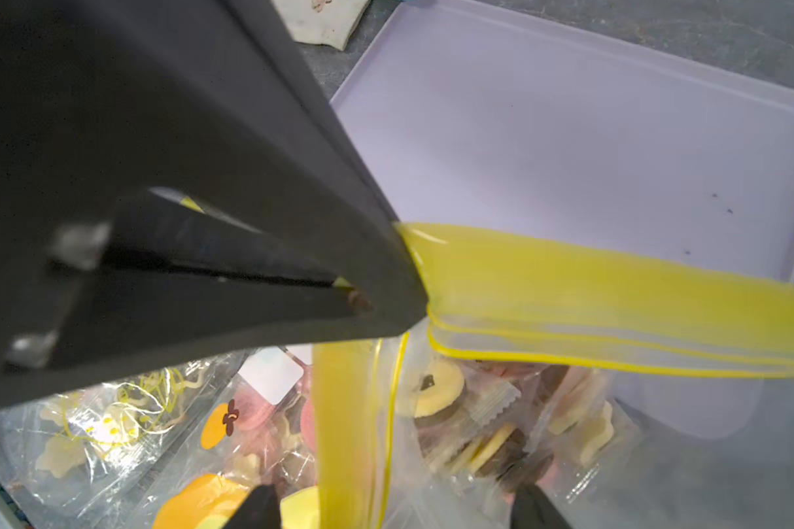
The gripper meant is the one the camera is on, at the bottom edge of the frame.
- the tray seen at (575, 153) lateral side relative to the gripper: right
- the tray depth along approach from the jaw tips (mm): 301
